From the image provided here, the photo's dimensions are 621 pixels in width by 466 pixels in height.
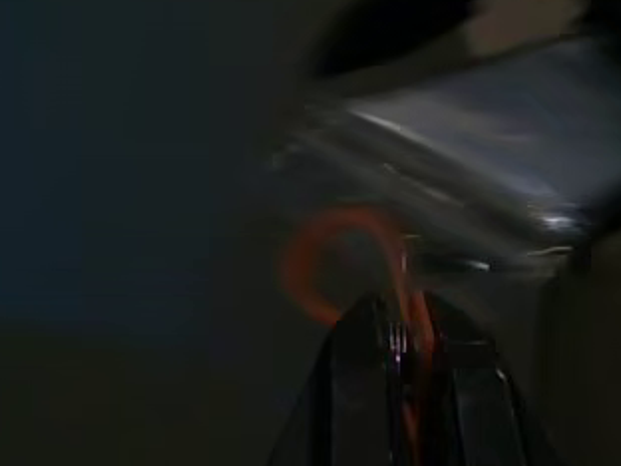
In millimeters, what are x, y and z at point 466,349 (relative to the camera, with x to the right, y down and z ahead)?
(18, 13, 89)

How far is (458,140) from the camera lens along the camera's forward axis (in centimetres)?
14.6

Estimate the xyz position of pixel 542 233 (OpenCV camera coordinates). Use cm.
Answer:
(4.0, 0.0, 13.6)

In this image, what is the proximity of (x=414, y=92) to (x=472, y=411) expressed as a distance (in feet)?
0.30

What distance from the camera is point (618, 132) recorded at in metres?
0.17

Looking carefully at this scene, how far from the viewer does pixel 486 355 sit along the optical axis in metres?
0.09

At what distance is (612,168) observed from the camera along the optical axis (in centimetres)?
15.3

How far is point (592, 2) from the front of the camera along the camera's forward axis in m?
0.20

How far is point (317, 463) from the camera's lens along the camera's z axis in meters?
0.08

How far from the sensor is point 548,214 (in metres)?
0.14

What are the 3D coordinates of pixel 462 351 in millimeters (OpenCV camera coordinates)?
(17, 13, 88)

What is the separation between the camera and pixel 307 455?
0.08m

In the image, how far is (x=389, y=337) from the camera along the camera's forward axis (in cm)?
9.4
